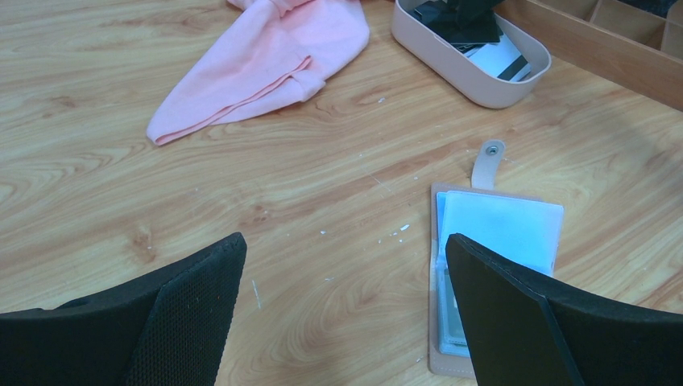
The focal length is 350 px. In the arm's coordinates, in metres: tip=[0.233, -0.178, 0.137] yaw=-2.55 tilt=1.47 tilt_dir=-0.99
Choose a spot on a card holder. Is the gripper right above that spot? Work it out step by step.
Card holder: at (511, 221)
Going straight down, the gripper lands at: (330, 318)
Error right in the image: about 0.150 m
Error up in the image: about 0.082 m
Image right, in the arm's axes = (cos(yaw), sin(yaw)) = (cos(-2.55), sin(-2.55)) = (-0.830, -0.558)
Image up, in the arm's axes = (-sin(yaw), cos(yaw)) = (0.558, -0.830)
Move = error right * image right + error up * image up = 0.150 * (-0.830, -0.558) + 0.082 * (0.558, -0.830) = (-0.079, -0.152) m
Goal = tip + move = (0.233, -0.178) + (-0.079, -0.152) = (0.154, -0.330) m
Distance to move = sqrt((-0.079)^2 + (-0.152)^2) = 0.171 m
Lined up (within 0.02 m)? 0.171 >= 0.02, so no
